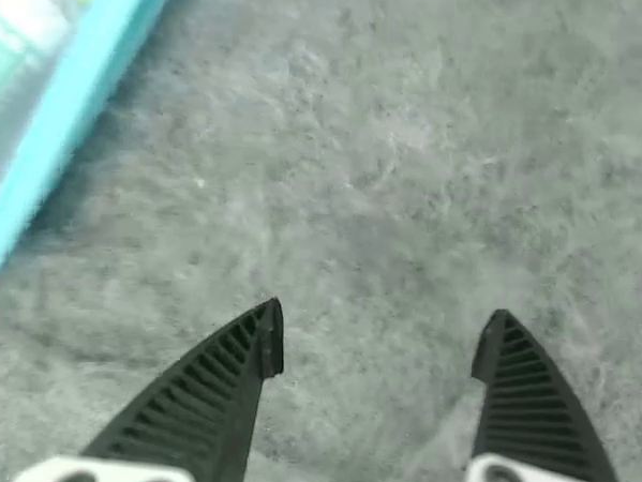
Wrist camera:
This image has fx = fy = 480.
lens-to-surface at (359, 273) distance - 17.4 cm
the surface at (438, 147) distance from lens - 17.4 cm
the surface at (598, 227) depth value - 17.8 cm
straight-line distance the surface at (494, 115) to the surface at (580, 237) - 5.5 cm
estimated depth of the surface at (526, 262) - 17.7 cm
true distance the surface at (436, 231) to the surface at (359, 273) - 3.2 cm
